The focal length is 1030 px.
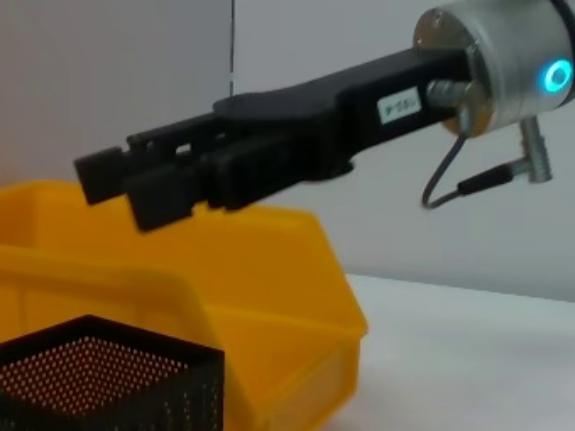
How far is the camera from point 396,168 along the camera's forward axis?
0.870 m

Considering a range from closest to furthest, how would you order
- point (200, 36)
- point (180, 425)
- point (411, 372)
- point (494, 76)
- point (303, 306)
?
point (180, 425) → point (494, 76) → point (303, 306) → point (411, 372) → point (200, 36)

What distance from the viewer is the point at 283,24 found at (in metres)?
0.871

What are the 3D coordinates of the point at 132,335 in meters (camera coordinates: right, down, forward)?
(-0.059, 0.046, 0.409)

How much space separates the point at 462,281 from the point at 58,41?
0.402 m

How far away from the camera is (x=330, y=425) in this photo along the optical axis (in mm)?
592

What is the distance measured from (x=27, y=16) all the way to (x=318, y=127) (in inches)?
11.43

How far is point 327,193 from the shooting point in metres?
0.892

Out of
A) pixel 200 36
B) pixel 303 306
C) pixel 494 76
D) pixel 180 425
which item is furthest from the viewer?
pixel 200 36

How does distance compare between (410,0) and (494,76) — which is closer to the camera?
(494,76)

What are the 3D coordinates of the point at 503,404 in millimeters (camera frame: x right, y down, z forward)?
(130, 115, 623)

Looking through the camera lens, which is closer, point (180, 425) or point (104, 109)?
point (180, 425)

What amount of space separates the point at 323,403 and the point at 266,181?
6.42 inches

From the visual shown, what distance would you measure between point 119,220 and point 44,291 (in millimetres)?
134

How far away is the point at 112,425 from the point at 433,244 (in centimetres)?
56.7

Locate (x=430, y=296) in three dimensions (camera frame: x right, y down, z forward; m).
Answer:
(0.116, 0.066, 0.836)

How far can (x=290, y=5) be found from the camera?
0.866 meters

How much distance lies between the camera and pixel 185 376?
1.196ft

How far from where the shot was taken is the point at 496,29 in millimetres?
420

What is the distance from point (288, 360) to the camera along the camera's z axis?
0.573 metres

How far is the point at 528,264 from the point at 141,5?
1.241 feet

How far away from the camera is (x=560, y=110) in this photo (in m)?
0.819

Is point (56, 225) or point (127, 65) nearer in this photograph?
point (56, 225)
